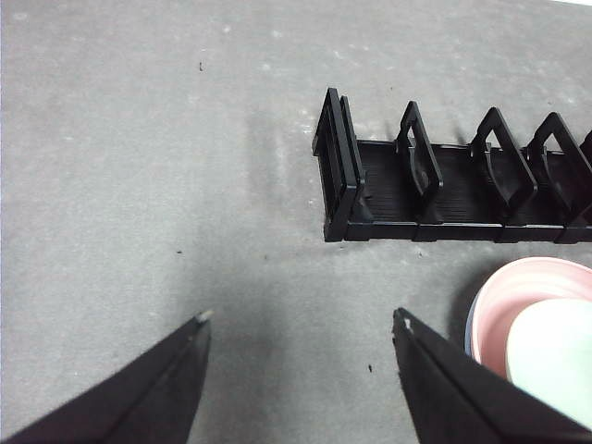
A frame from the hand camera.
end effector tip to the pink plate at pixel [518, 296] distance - 31 centimeters.
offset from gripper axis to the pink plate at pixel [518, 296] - Right by 19 centimeters / down by 12 centimeters.
